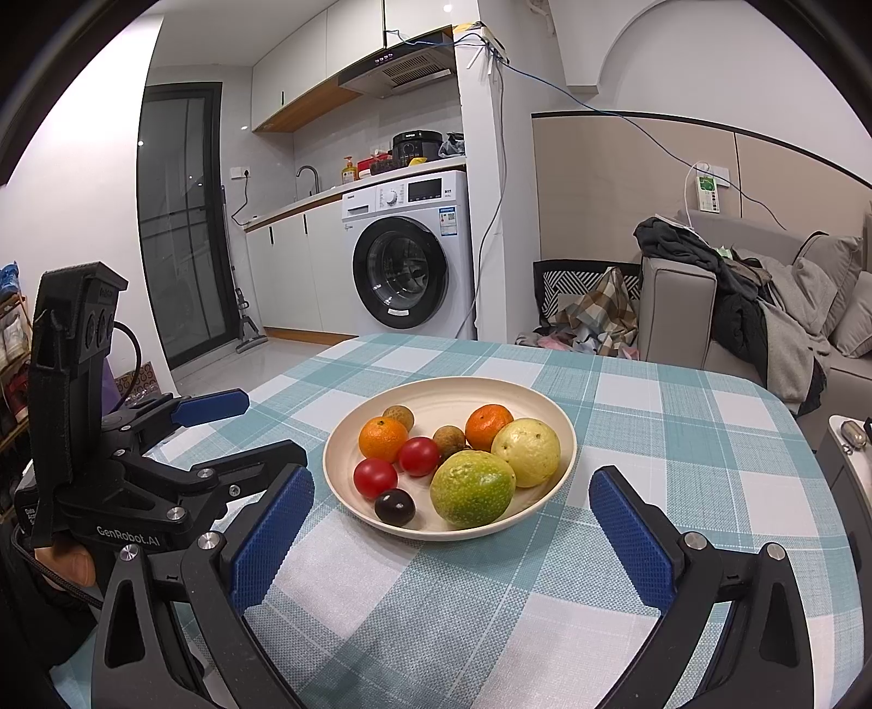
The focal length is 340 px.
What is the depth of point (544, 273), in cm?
152.6
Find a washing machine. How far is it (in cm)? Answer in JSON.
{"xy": [407, 230], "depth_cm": 119.4}
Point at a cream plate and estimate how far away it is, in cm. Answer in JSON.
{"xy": [446, 400], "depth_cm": 33.8}
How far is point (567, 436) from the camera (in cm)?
24.7
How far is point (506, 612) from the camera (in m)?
0.146
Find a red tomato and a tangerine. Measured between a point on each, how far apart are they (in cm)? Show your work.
Red tomato: pixel (374, 476), depth: about 21.6 cm
Tangerine: pixel (382, 437), depth: about 24.8 cm
Difference across the image: about 2.2 cm
Depth difference = 24.8 - 21.6 = 3.2 cm
Straight-line distance = sqrt(difference across the image^2 + depth difference^2) = sqrt(2.2^2 + 3.2^2) = 3.9 cm
